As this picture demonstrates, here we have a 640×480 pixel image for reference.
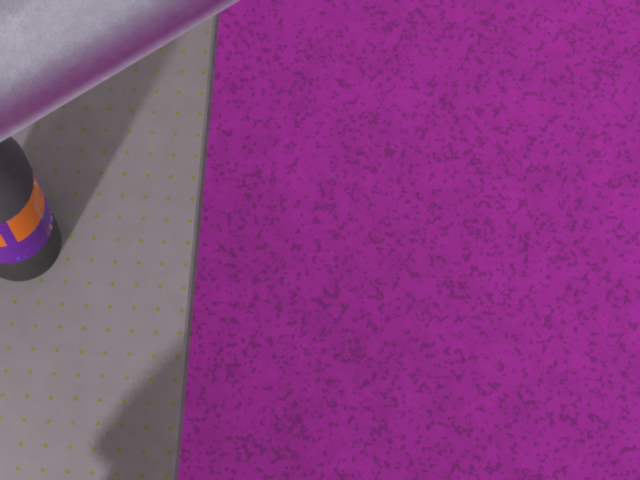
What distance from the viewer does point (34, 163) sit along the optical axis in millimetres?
1151

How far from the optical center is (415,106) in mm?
2048

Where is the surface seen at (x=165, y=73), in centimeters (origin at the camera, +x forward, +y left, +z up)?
(117.6, 11.8, 12.8)

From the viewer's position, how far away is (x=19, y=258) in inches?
42.36

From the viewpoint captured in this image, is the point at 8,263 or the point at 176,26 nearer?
the point at 176,26

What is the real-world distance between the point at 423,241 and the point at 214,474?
1.316 ft

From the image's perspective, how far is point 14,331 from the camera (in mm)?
1106

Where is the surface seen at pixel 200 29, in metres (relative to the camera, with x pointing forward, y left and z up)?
(1.189, 0.093, 0.163)

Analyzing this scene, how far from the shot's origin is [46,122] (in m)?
1.162

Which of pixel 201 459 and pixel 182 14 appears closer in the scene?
pixel 182 14

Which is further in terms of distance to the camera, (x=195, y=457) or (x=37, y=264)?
(x=195, y=457)

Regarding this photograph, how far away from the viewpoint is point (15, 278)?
1.113 meters

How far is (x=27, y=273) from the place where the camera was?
3.630 ft

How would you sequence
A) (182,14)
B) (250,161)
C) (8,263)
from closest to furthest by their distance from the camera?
1. (182,14)
2. (8,263)
3. (250,161)

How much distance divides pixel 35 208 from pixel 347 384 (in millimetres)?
932

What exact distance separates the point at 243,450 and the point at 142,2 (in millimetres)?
1521

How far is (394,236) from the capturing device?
198.5 centimetres

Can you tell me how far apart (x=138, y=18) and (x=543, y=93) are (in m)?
1.689

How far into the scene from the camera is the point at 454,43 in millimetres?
2079

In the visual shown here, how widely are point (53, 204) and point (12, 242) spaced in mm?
98

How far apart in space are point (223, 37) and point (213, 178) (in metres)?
0.207

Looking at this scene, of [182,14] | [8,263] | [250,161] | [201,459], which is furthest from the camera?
[250,161]

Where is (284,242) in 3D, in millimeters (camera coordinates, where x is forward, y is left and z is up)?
(1982, 46, -3)
